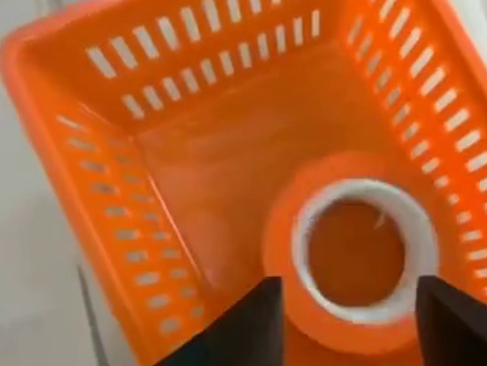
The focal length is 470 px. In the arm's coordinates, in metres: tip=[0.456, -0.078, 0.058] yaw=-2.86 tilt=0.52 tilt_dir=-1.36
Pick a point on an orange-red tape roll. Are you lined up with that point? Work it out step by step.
Orange-red tape roll: pixel (347, 254)
Where the gripper would land: (345, 304)
Gap right in the image ~ 0.003 m
Gap up in the image ~ 0.017 m
Image right, in the arm's axes = (cos(yaw), sin(yaw)) = (cos(-2.86), sin(-2.86)) = (-0.961, -0.278)
Image up, in the arm's axes = (-sin(yaw), cos(yaw)) = (0.278, -0.961)
Move = gap right * image right + gap up * image up = 0.003 * (-0.961, -0.278) + 0.017 * (0.278, -0.961) = (0.002, -0.017) m
Goal = tip + move = (0.456, -0.078) + (0.002, -0.017) = (0.458, -0.095) m
Length of the move = sqrt(0.002**2 + (-0.017)**2) = 0.017 m
Lined up (within 0.02 m)? 0.017 < 0.02, so yes
